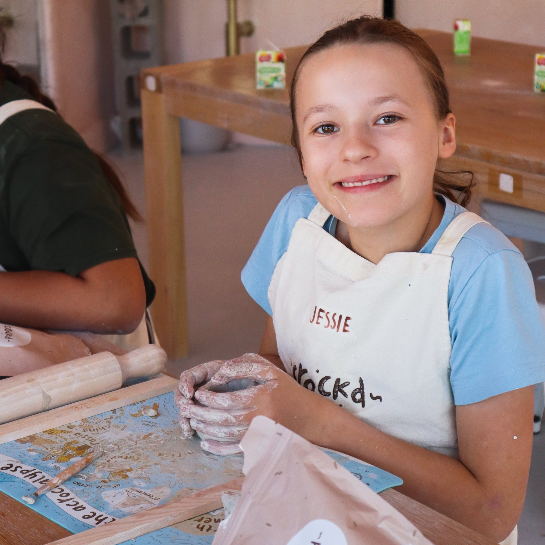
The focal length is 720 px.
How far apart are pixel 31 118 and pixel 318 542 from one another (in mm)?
979

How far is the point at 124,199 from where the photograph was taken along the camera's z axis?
145cm

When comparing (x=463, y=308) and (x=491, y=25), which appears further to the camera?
(x=491, y=25)

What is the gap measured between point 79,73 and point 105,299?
148 inches

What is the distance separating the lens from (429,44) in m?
2.70

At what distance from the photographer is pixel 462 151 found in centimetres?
156

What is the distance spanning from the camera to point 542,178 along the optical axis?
1454 mm

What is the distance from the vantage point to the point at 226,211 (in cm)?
387

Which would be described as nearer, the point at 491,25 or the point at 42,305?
the point at 42,305

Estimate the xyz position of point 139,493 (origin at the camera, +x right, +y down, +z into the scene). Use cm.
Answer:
(-12, 21, 67)

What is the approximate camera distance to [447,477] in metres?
0.79

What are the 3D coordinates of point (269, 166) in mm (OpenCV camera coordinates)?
(-20, -687, 4629)

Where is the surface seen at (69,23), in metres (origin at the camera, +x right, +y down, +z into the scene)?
(-1.23, -1.51, 4.34)

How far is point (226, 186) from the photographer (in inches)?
167

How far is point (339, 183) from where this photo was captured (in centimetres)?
87

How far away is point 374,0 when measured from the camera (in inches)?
165

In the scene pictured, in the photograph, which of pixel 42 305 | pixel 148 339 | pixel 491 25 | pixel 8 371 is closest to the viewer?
pixel 8 371

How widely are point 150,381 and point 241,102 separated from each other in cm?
132

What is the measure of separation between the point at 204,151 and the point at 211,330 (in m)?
2.39

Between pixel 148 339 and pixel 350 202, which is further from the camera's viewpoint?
pixel 148 339

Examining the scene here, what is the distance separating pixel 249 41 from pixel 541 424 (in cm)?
357

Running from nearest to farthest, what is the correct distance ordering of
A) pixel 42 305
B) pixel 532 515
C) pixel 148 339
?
pixel 42 305 < pixel 148 339 < pixel 532 515

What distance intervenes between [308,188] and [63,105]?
12.0ft
